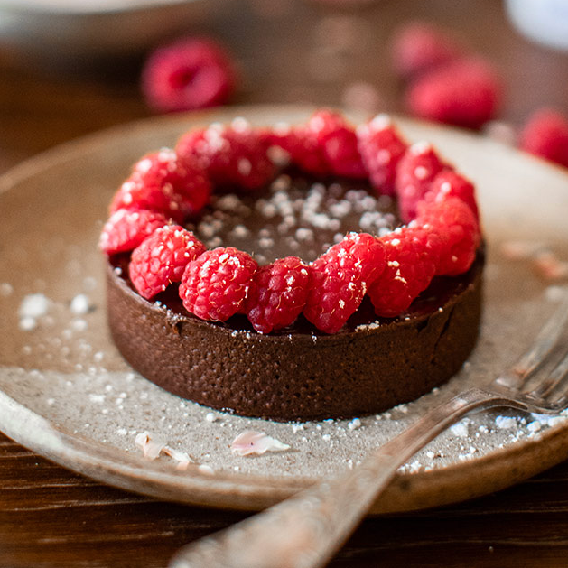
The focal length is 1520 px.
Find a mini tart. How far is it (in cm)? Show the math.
Location: (300, 344)
Opposite edges: (107, 265), (481, 284)
Apparent span = √((481 - 107)² + (284 - 265)²) = 374 px
True span ≈ 8.2 cm
Distance from the camera = focal length · true span / apparent span = 1520 · 8.2 / 374 = 33.3 cm
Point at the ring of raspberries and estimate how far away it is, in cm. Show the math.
Location: (292, 278)
Opposite edges: (105, 224), (479, 221)
Apparent span = √((479 - 105)² + (224 - 221)²) = 374 px
True span ≈ 8.3 cm
Distance from the camera = focal length · true span / apparent span = 1520 · 8.3 / 374 = 33.7 cm
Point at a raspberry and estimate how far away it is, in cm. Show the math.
Location: (342, 280)
Opposite edges: (314, 324), (370, 236)
Apparent span = √((370 - 314)² + (324 - 236)²) = 104 px
True span ≈ 2.2 cm
Distance from the camera = focal length · true span / apparent span = 1520 · 2.2 / 104 = 32.2 cm
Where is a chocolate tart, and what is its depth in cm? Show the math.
Location: (296, 349)
Opposite edges: (112, 330), (475, 340)
Apparent span = √((475 - 112)² + (340 - 330)²) = 363 px
True span ≈ 7.8 cm
Distance from the camera = focal length · true span / apparent span = 1520 · 7.8 / 363 = 32.7 cm
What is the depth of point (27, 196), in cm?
39.5
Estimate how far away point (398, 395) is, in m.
0.331
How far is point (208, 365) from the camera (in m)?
0.327
